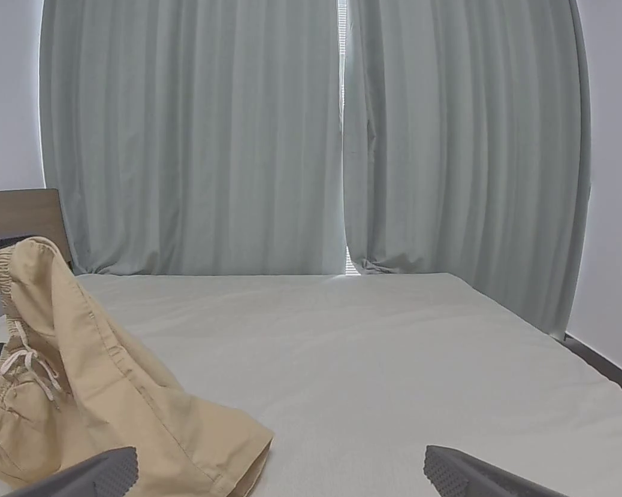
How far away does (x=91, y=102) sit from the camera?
125.2 cm

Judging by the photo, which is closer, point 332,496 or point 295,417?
point 332,496

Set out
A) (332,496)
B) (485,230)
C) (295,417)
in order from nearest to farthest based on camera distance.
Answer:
(332,496) → (295,417) → (485,230)

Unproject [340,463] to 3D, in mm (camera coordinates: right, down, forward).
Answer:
(47, 301, 378)

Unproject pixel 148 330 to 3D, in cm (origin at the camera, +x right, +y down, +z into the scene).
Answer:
(-46.4, 22.6, 79.6)

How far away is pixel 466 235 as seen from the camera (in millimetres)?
1494

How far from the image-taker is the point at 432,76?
1303 millimetres

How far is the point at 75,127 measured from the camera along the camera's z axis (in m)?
1.269

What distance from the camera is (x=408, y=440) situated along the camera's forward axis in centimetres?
42.2

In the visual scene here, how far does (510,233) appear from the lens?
1.447 metres

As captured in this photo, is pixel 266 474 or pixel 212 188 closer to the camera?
pixel 266 474

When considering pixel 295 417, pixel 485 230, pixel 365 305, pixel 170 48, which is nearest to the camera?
pixel 295 417

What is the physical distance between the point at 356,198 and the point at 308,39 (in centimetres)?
75.2

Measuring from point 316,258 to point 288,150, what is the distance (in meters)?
0.509

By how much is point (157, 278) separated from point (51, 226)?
62.4cm

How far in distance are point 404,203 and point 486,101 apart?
66.7 centimetres

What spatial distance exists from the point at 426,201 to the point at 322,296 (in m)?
0.698

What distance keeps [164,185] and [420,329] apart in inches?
49.22

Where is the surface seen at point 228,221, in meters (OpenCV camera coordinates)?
(-0.384, -0.129, 1.424)

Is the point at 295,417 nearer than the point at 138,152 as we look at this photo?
Yes

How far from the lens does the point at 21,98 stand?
1.090 m

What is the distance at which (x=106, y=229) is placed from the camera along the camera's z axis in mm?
1382

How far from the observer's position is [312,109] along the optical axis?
1.343 metres
